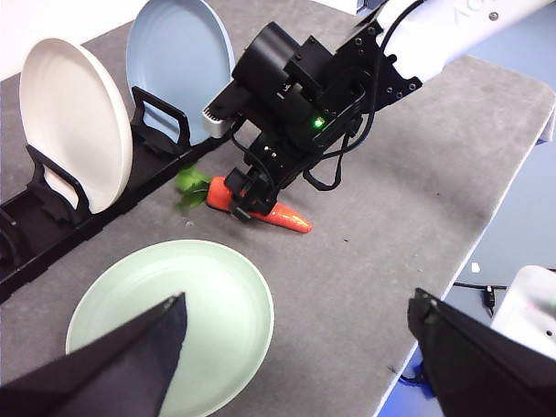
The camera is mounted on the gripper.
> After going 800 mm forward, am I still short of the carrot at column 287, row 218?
No.
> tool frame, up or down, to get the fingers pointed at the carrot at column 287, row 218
The gripper should go down.
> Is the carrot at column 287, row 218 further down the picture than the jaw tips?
No.
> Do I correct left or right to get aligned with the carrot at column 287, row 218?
Left, as far as I can tell.
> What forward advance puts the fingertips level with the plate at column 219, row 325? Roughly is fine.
Around 26 cm to go.
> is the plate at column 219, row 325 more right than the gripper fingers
No.
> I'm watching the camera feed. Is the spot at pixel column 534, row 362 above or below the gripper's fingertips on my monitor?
In the image, the spot at pixel column 534, row 362 is below the gripper's fingertips.
